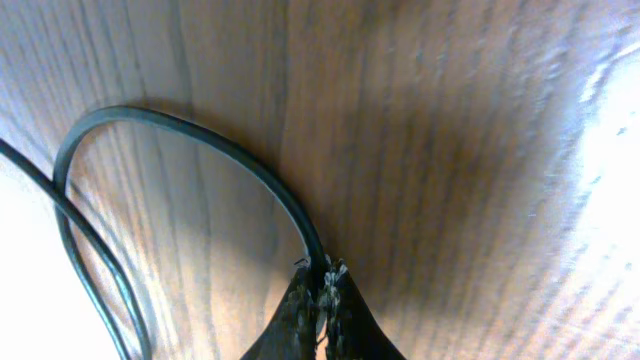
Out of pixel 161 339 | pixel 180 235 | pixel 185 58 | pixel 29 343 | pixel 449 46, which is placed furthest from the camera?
pixel 29 343

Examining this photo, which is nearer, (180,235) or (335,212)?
(335,212)

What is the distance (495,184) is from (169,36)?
89 millimetres

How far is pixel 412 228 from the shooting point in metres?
0.081

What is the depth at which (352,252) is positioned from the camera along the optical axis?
92mm

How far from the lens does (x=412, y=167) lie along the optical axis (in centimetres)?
7.4

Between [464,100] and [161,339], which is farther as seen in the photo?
[161,339]

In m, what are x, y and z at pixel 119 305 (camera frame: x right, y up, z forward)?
(-0.110, -0.071, 0.179)

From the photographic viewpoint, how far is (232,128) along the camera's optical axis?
9.1 cm

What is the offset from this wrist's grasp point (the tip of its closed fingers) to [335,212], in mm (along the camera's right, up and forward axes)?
(5, 26, -6)

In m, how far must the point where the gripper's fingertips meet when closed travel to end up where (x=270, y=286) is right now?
0.026

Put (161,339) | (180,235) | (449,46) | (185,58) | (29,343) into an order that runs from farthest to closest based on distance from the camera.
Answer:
1. (29,343)
2. (161,339)
3. (180,235)
4. (185,58)
5. (449,46)

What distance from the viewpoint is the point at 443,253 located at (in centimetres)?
8.0

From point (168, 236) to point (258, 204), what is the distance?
5.3 cm

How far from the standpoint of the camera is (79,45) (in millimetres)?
104

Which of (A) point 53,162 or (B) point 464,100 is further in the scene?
(A) point 53,162

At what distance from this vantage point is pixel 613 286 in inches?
2.63

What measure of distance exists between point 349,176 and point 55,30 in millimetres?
108

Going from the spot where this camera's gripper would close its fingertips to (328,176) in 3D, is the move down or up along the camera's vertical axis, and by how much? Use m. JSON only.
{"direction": "up", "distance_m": 0.035}

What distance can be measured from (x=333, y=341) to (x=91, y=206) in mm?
136

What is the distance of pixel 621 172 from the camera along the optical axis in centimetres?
5.8

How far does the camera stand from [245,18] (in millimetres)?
76

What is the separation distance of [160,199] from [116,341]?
14.0 cm

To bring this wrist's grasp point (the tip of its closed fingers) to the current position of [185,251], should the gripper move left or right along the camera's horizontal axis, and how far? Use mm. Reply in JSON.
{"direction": "left", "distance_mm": 52}

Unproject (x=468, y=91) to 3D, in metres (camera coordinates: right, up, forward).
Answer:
(0.029, 0.017, 0.063)

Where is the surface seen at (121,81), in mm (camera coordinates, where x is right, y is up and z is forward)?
(-62, 31, 103)
